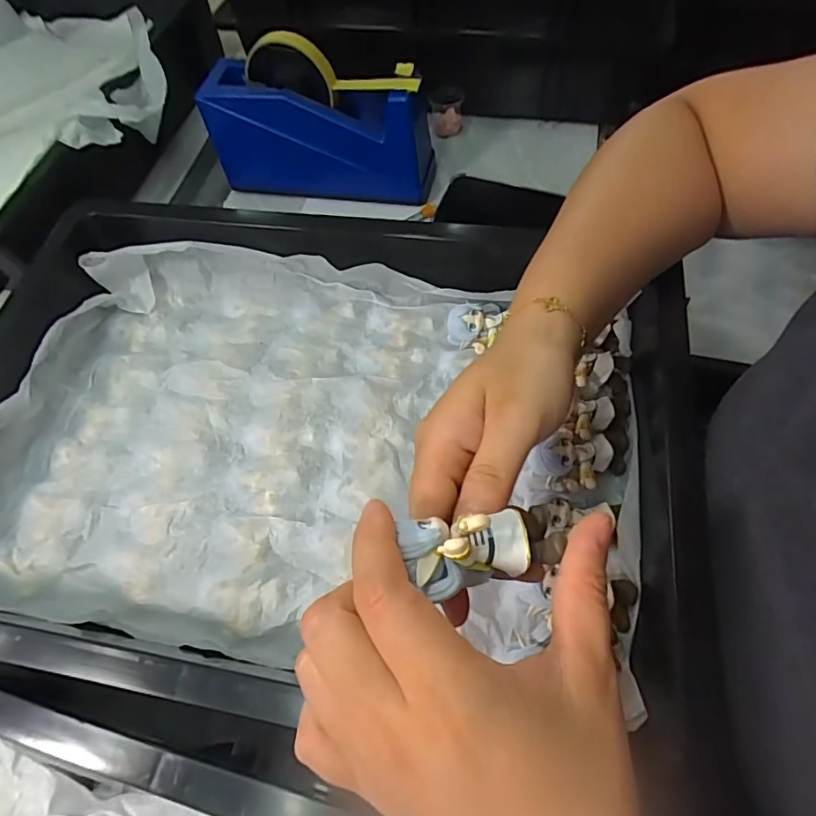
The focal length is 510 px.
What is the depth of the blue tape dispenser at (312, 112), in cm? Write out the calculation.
Opposite edges: (197, 107), (427, 107)
Real span ~ 20.8 cm
Span in the image = 427 - 197 = 230 px
Depth = focal length * real span / span in the image = 510 * 20.8 / 230 = 46.1 cm
